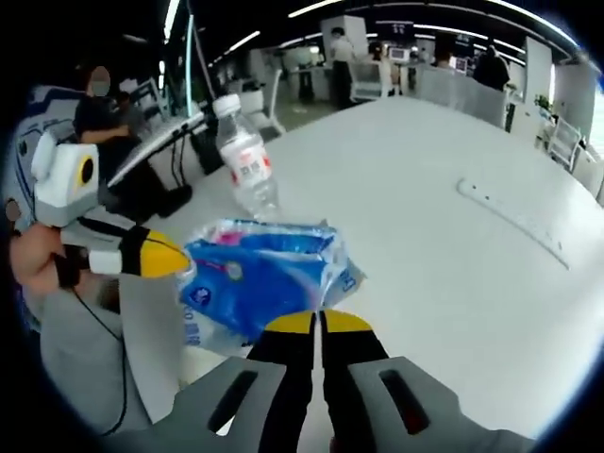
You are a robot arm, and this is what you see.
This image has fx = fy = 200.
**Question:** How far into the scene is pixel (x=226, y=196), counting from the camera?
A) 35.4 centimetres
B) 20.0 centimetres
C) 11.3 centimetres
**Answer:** A

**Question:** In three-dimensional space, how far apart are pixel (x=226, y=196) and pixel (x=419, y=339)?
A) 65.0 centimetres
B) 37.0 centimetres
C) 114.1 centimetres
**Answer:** B

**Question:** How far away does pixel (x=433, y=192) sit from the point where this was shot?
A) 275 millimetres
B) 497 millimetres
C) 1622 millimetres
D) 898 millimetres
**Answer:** A

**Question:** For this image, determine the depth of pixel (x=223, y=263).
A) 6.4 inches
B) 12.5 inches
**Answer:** A

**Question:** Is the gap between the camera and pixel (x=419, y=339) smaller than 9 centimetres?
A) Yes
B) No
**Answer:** B

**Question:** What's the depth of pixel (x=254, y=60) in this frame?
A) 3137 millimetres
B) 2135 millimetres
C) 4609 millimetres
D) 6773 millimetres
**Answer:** A

